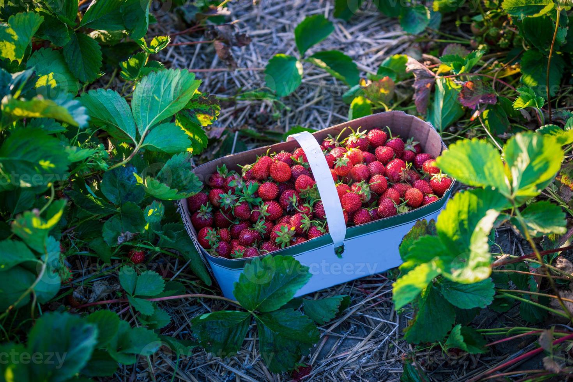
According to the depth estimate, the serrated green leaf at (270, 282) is 25.1 inches from the camera.
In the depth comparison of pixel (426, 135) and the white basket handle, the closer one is the white basket handle.
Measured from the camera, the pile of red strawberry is 28.8 inches away.
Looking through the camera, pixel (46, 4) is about 27.9 inches away.
